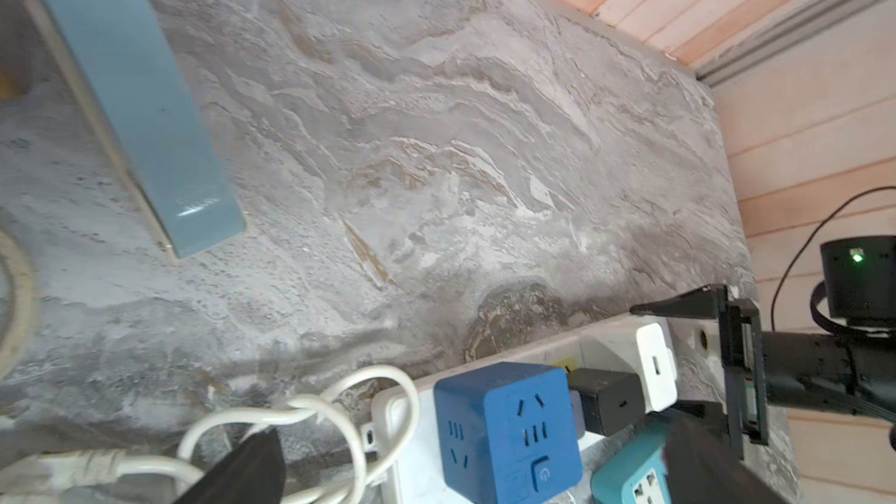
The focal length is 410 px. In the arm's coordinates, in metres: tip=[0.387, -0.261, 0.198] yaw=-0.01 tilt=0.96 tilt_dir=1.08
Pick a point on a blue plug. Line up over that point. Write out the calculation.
Blue plug: at (629, 485)
Where the gripper would land: (311, 399)
Gap right in the image: about 0.256 m
Gap up in the image: about -0.070 m
Image right, in the arm's axes = (cos(yaw), sin(yaw)) = (cos(-0.01), sin(-0.01)) = (1.000, -0.010)
Image up, in the arm's axes = (-sin(yaw), cos(yaw)) = (0.010, 1.000)
Move = gap right * image right + gap up * image up = 0.256 * (1.000, -0.010) + (-0.070) * (0.010, 1.000) = (0.255, -0.073) m
New position = tip + move = (0.387, -0.261) + (0.255, -0.073) = (0.642, -0.334) m
Length of the move = sqrt(0.255^2 + (-0.073)^2) = 0.265 m
Lined up already (within 0.02 m)? 0.265 >= 0.02, so no
